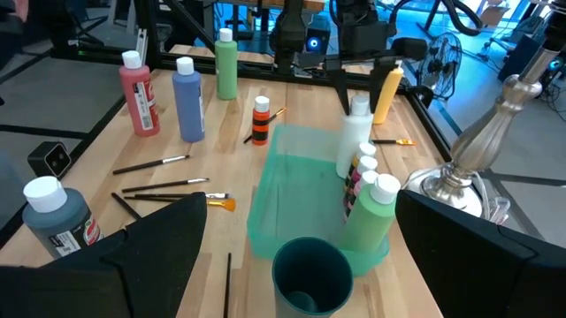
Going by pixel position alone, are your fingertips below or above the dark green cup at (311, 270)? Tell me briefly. In the image, the fingertips are above the dark green cup at (311, 270).
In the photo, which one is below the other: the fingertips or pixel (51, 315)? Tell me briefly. Pixel (51, 315) appears below the fingertips in the photo.
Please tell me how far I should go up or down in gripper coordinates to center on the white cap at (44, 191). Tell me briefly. Go 6.3cm down.
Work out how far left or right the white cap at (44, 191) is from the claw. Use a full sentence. Centering the tool tip on the white cap at (44, 191) calls for a sideways translation of 22.4cm to the left.
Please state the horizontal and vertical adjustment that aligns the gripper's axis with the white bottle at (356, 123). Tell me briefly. Go 10.9cm to the right and 5.4cm down.
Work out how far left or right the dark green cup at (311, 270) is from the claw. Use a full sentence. Centering the tool tip on the dark green cup at (311, 270) calls for a sideways translation of 2.6cm to the right.
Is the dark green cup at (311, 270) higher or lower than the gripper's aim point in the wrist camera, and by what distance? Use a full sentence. The TCP, moving up or down in the tool frame to center on the dark green cup at (311, 270), needs to go 19.3cm down.
